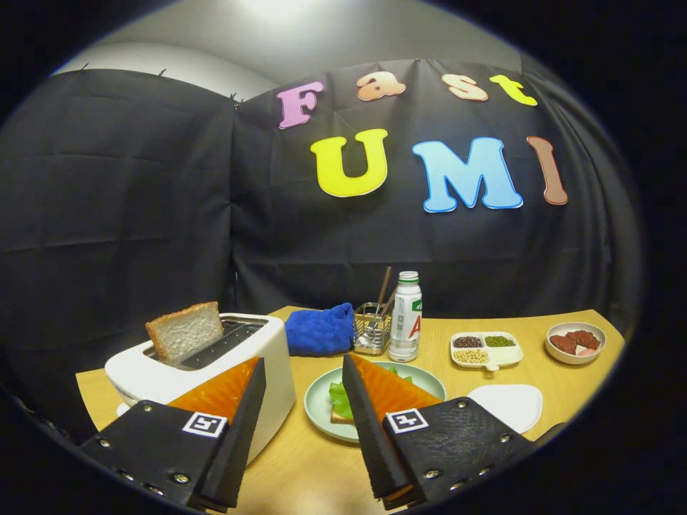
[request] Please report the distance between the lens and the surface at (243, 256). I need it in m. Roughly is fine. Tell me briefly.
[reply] The surface at (243, 256) appears at a camera distance of 1.05 metres.
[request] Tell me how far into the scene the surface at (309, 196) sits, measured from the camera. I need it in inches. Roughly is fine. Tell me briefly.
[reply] Looking through the camera, the surface at (309, 196) is about 36 inches away.
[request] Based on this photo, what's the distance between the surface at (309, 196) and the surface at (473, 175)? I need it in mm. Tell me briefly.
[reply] distance from the surface at (309, 196) to the surface at (473, 175) is roughly 633 millimetres
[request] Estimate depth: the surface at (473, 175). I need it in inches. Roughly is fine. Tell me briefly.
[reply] The surface at (473, 175) lies at roughly 26 inches from the camera.
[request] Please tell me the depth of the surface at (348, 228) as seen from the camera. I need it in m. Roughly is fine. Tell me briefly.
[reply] The distance between the lens and the surface at (348, 228) is 0.86 metres.
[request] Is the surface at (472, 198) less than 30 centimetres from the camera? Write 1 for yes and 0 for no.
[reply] 0
